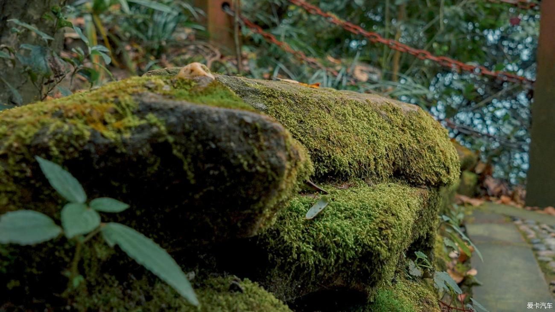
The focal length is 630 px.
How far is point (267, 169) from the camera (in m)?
0.53
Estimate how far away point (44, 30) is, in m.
0.92
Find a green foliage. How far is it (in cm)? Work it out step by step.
Position in the image: (149, 258)
Endpoints: (107, 223), (198, 302)
Apparent size = √((198 − 107)² + (302 − 223)²) = 121 px
Real size ≈ 8.9 cm
Depth = focal length × real size / apparent size = 630 × 8.9 / 121 = 46.3 cm
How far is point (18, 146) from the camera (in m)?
0.51
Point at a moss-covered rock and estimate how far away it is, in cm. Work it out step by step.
Position in the image: (354, 131)
Endpoints: (150, 71), (459, 171)
Apparent size = √((459 − 150)² + (171 − 71)²) = 325 px
Real size ≈ 37.8 cm
Depth = focal length × real size / apparent size = 630 × 37.8 / 325 = 73.3 cm
